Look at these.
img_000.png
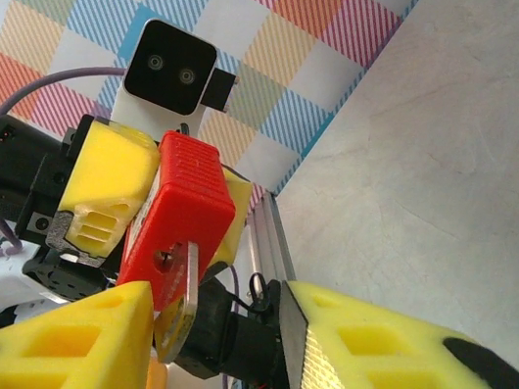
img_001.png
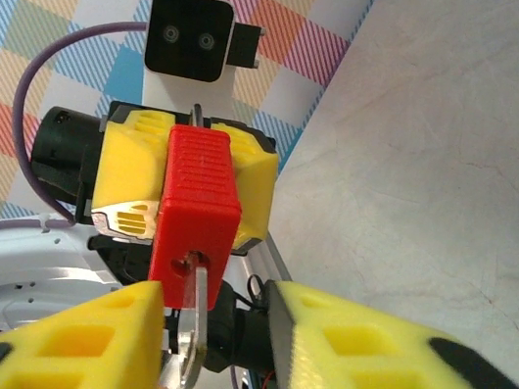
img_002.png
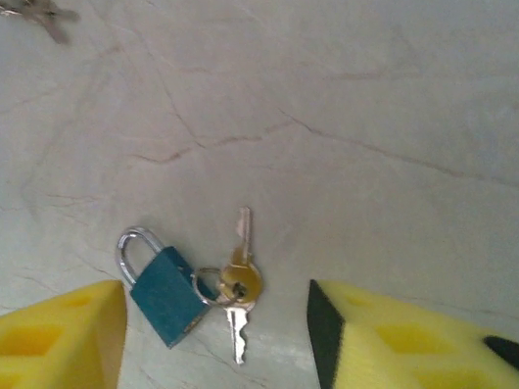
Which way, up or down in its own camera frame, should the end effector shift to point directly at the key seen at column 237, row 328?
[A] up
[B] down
B
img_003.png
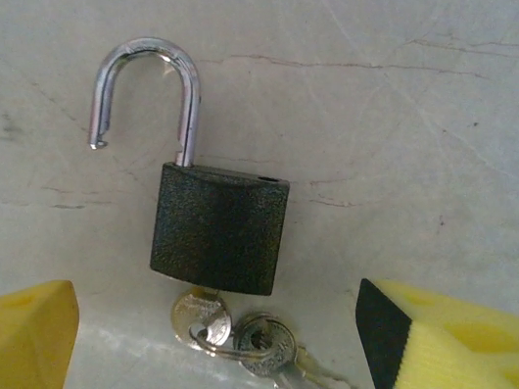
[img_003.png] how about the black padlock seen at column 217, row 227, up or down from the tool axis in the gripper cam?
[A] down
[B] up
B
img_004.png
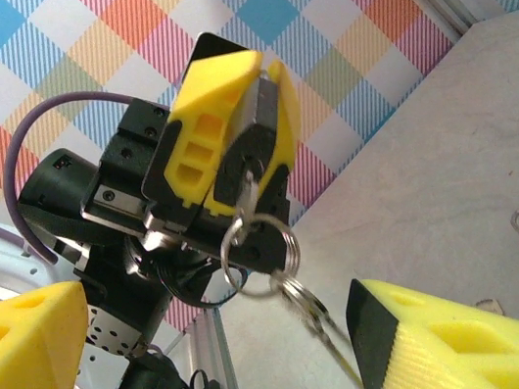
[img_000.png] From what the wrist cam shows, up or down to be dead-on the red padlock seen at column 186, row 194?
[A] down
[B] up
B
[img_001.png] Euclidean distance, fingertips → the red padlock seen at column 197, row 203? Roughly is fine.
1 inch
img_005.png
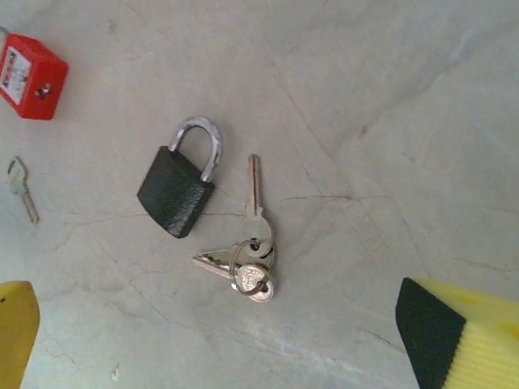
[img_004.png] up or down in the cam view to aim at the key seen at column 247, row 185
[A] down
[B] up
B
